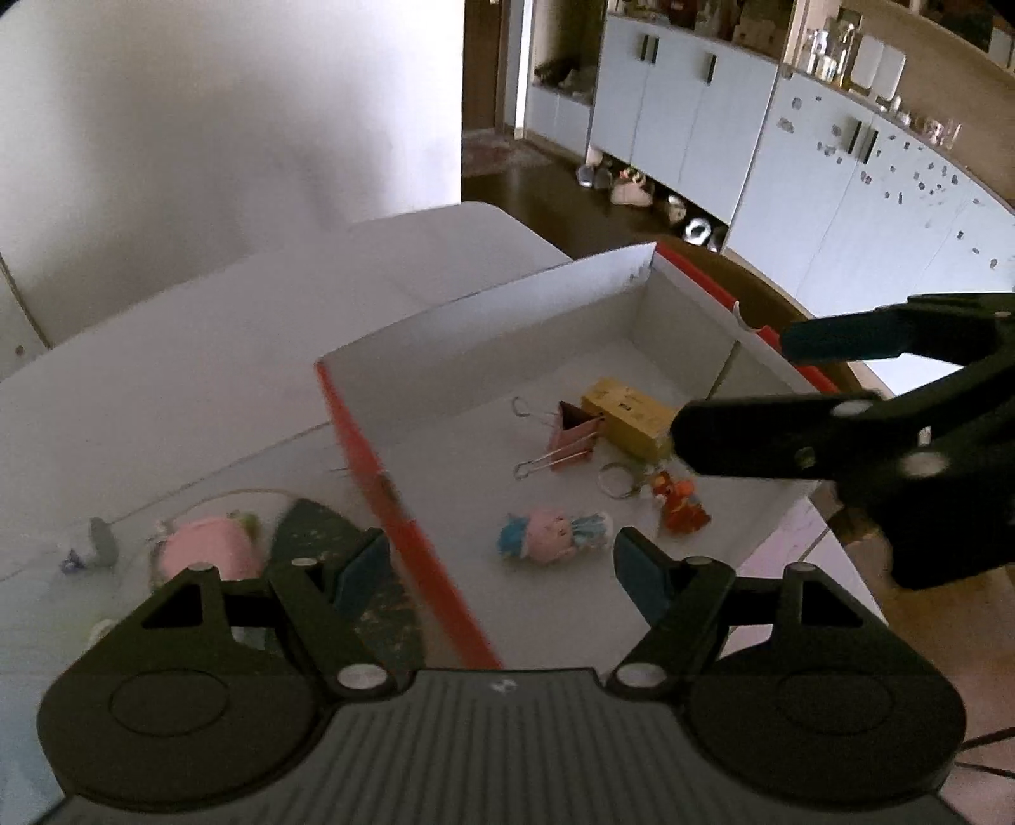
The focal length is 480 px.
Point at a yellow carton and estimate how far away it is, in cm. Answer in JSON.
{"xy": [628, 416], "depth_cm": 32.0}
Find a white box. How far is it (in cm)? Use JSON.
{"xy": [641, 311], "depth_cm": 39.6}
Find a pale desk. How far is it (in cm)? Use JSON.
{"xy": [191, 356], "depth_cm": 39.5}
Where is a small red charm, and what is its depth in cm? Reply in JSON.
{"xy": [682, 502], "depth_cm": 30.5}
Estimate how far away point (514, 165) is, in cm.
240.7
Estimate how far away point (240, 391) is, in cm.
37.2
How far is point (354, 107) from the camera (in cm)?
92.8
